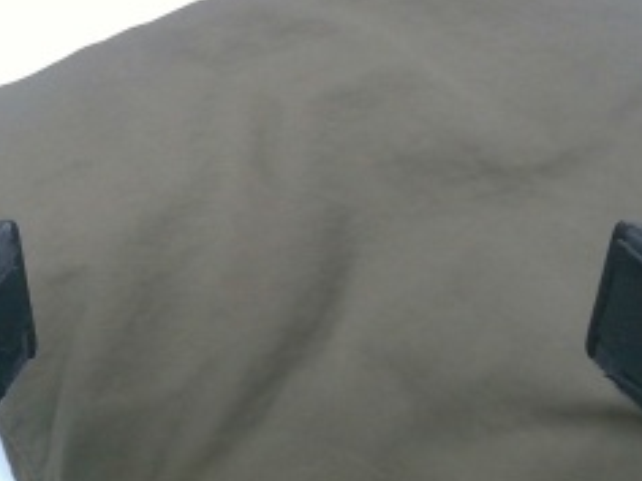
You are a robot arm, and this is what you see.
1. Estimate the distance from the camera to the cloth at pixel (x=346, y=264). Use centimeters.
Maybe 15.5 cm.
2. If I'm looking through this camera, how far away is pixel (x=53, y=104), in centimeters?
Close to 16.2 cm.
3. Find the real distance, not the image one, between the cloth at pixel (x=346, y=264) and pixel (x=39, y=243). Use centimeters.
Somewhere around 7.5 cm.
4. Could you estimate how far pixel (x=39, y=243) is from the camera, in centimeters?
It's 12.9 cm away.
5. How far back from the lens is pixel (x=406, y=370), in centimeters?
13.8 cm.
